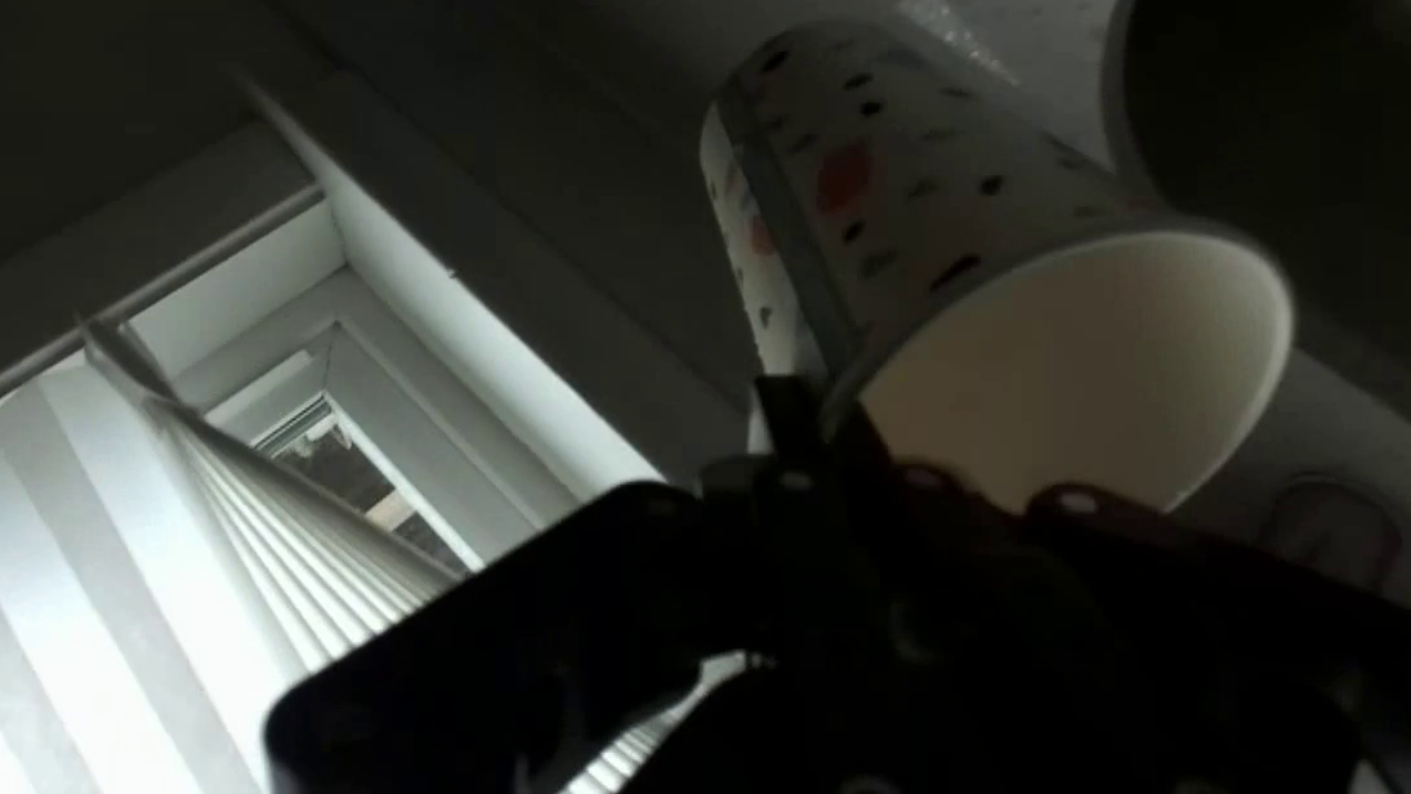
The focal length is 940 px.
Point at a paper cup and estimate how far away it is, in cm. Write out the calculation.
Position in the image: (1046, 325)
Opposite edges: (702, 143), (1233, 450)
Apparent size = √((1233 - 702)² + (450 - 143)²) = 613 px
Actual size ≈ 12.3 cm
Depth = focal length × actual size / apparent size = 940 × 12.3 / 613 = 18.9 cm
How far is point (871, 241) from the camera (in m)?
0.15
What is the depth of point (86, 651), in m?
0.41
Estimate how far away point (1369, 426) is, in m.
0.35
